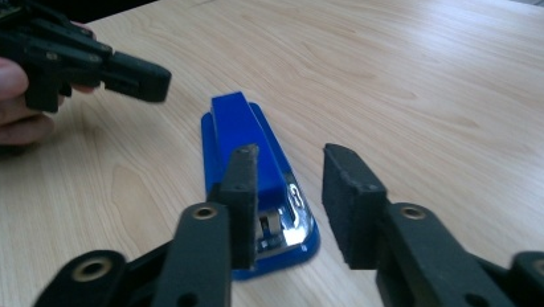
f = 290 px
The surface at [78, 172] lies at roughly 21.2 centimeters from the camera.
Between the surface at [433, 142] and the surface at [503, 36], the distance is 19.0 centimeters.
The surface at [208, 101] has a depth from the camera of 25.9 centimeters.
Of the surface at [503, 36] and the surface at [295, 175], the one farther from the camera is the surface at [503, 36].
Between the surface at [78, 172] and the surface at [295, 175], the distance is 16.1 centimeters.
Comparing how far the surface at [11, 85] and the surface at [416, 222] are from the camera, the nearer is the surface at [416, 222].
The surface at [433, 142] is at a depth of 20.4 centimeters.
